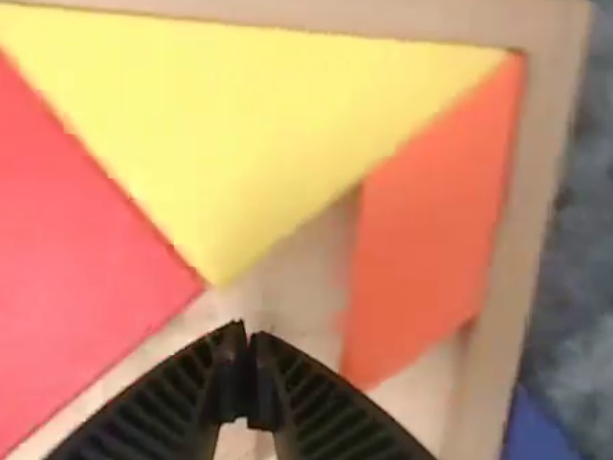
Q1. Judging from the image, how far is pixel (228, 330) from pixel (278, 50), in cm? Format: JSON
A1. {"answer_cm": 5.2}

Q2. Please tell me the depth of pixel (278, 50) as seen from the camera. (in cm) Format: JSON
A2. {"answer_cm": 11.0}

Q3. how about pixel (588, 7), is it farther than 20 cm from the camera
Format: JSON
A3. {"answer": false}

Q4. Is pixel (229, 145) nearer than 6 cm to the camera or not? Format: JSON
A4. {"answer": false}

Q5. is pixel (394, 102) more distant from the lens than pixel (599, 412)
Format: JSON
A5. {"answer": false}

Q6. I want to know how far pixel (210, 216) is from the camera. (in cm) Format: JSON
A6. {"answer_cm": 11.8}

